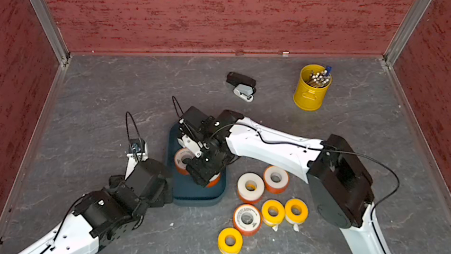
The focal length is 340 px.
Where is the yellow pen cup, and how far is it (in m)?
(314, 80), 0.944 m
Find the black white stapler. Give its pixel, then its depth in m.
(244, 88), 1.098 m
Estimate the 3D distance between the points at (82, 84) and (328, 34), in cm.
86.4
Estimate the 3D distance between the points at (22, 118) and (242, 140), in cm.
73.7
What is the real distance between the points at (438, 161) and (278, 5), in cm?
67.7
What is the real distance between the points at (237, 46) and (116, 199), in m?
0.775
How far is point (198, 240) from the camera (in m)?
0.840
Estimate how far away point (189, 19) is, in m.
1.147
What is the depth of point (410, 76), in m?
1.170
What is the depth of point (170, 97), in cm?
111.6
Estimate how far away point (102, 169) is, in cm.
96.0
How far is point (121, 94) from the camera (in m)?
1.124
